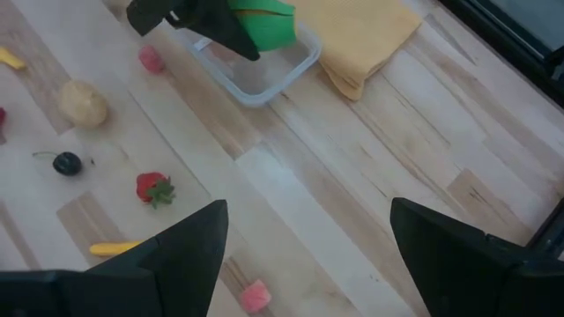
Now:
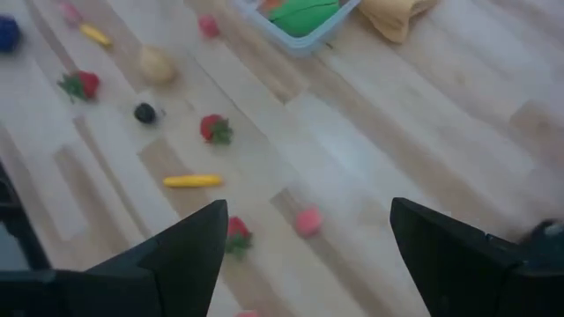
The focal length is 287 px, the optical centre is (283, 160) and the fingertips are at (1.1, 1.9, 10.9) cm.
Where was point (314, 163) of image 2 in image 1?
[262, 229]
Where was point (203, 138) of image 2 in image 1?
[140, 199]
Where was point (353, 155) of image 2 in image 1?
[303, 220]
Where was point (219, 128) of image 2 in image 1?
[160, 188]
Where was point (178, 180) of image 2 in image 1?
[108, 248]
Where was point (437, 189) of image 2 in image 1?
[380, 255]
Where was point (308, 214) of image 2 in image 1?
[255, 289]
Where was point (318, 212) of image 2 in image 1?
[265, 288]
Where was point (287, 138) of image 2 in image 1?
[235, 199]
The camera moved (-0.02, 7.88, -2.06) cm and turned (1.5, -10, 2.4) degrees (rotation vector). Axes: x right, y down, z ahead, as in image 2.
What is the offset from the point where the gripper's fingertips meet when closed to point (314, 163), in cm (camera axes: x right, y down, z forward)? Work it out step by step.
Same point in image 1: (262, 229)
Lens distortion: small
With the camera's turn undone = (262, 229) rotated by (-1.5, 10, -2.4) degrees = (315, 237)
Disparity in y = 237 - 163 = 74 px
Pixels from centre = 237 - 160 = 77 px
Depth = (focal length × move down - pixels from centre × move ahead) / disparity = (287 × 7.88 - 77 × (-2.06)) / 74 = (2261.56 - (-158.62)) / 74 = 2420.18 / 74 = 32.7 cm
Right of the camera = (x - centre x) × depth / focal length = (314 - 283) × 32.7 / 287 = 3.5 cm
Down from the camera = (y - centre y) × depth / focal length = (163 - 160) × 32.7 / 287 = 0.3 cm
From the fingertips = (right, down, depth) - fingertips = (3.5, 0.3, 32.7) - (1.1, 1.9, 10.9) = (2.4, -1.6, 21.8) cm
Between the fingers? no
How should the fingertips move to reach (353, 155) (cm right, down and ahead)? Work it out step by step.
Same point in image 1: (303, 220)
Lens distortion: small
With the camera's turn undone = (303, 220) rotated by (-1.5, 10, -2.4) degrees = (358, 228)
Disparity in y = 228 - 155 = 73 px
Pixels from centre = 228 - 160 = 68 px
Depth = (focal length × move down - pixels from centre × move ahead) / disparity = (287 × 7.88 - 68 × (-2.06)) / 73 = (2261.56 - (-140.08)) / 73 = 2401.64 / 73 = 32.9 cm
Right of the camera = (x - centre x) × depth / focal length = (353 - 283) × 32.9 / 287 = 8.0 cm
Down from the camera = (y - centre y) × depth / focal length = (155 - 160) × 32.9 / 287 = -0.6 cm
From the fingertips = (right, down, depth) - fingertips = (8.0, -0.6, 32.9) - (1.1, 1.9, 10.9) = (6.9, -2.5, 22.0) cm
Between the fingers? no
